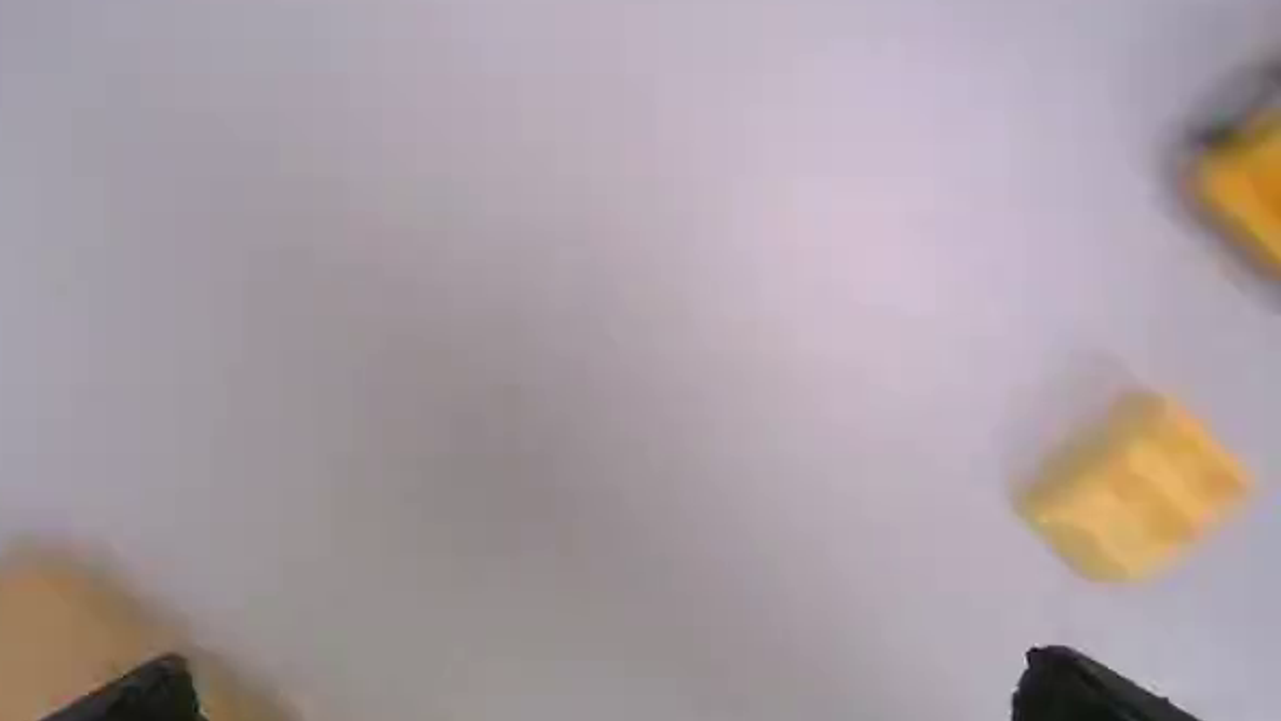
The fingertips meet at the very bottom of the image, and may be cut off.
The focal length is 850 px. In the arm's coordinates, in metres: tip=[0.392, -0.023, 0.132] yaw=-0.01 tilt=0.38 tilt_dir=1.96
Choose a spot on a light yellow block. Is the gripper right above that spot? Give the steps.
Light yellow block: pixel (1139, 486)
Going straight down, the gripper lands at: (693, 449)
Error right in the picture ≈ 0.128 m
Error up in the picture ≈ -0.010 m
Picture right, in the arm's axes = (cos(yaw), sin(yaw)) = (cos(-0.01), sin(-0.01)) = (1.000, -0.010)
Picture up, in the arm's axes = (-sin(yaw), cos(yaw)) = (0.010, 1.000)
Move = error right · picture right + error up · picture up = 0.128 · (1.000, -0.010) + (-0.010) · (0.010, 1.000) = (0.128, -0.011) m
Goal = tip + move = (0.392, -0.023) + (0.128, -0.011) = (0.520, -0.034) m
Distance to move = √(0.128² + (-0.011)²) = 0.128 m
Lined up (within 0.02 m)? 0.128 ≥ 0.02, so no
